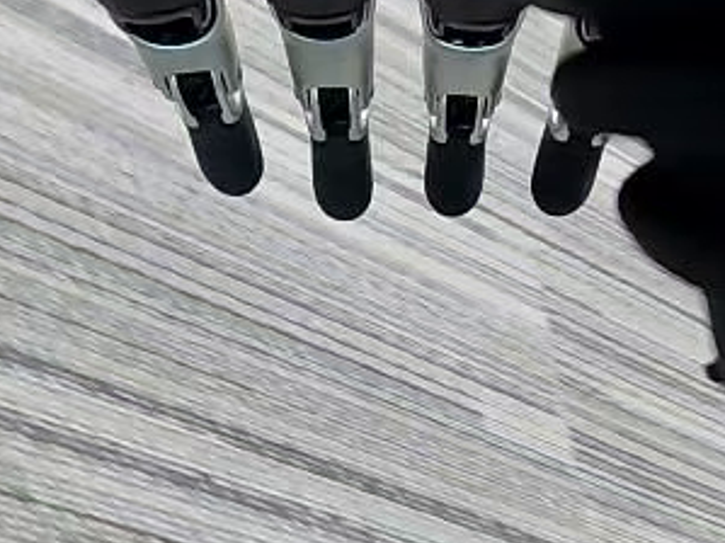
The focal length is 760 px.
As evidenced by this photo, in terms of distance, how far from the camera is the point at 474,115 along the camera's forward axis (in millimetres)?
164

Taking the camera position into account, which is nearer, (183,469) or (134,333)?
(183,469)

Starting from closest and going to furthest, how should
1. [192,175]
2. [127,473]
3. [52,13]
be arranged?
[127,473] < [192,175] < [52,13]

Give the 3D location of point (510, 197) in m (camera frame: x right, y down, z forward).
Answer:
(0.126, -0.062, 0.654)

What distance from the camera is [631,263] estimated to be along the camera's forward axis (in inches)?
27.17

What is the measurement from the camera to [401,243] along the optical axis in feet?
1.71

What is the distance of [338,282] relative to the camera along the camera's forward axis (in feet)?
1.50

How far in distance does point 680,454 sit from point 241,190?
17.94 inches

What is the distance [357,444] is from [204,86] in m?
0.26

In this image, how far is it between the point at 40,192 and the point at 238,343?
121 mm

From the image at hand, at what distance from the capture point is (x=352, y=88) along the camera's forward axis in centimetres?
15.7

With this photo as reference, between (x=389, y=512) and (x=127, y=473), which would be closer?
(x=127, y=473)

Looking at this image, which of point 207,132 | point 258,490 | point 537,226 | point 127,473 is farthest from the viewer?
point 537,226

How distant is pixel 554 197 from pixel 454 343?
30.6 centimetres

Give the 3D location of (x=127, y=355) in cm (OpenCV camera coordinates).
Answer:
(-10.6, 3.8, 34.1)

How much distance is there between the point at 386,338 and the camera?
44.5 cm

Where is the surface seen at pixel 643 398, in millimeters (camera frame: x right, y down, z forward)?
(208, 94, 547)

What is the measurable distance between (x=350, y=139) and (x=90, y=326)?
0.22 m

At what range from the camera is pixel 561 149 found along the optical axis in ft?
0.55

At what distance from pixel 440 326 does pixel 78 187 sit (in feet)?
0.73

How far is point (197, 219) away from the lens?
43.1 cm

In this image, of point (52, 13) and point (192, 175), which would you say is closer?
point (192, 175)

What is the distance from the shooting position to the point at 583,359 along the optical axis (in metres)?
0.54
